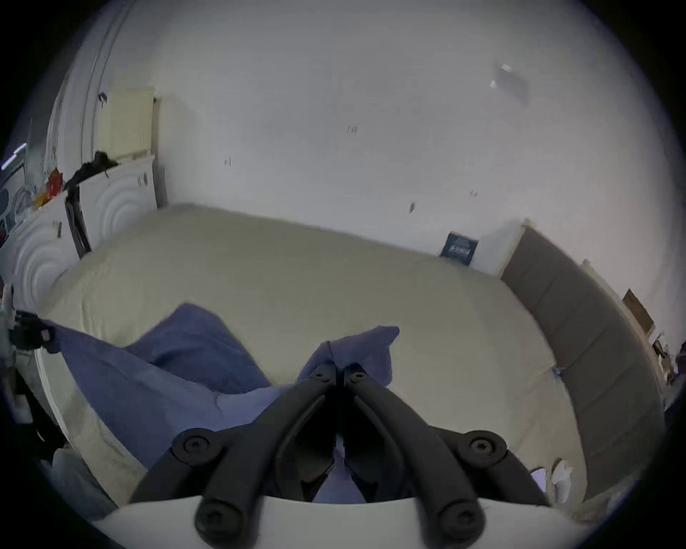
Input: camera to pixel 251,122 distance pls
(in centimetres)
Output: Estimated at 76.8 cm.
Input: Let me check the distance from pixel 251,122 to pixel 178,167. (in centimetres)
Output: They're about 64.0 cm apart.
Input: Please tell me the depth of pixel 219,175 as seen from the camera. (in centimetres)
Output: About 93.1 cm.
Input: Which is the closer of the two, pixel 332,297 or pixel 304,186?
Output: Pixel 332,297 is closest.
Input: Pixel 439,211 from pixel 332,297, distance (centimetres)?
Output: Best guess: 67.7 cm.
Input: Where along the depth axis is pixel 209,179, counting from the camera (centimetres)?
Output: The camera is 94.6 cm from pixel 209,179.
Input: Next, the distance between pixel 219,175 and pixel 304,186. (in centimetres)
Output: That's roughly 53.1 cm.
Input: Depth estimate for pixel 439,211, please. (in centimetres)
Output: It's roughly 87.4 cm from the lens.
